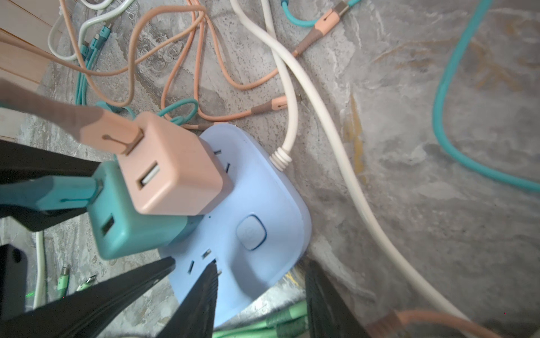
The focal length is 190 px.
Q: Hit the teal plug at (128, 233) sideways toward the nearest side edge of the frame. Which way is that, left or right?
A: left
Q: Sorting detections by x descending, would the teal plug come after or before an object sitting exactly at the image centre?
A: after
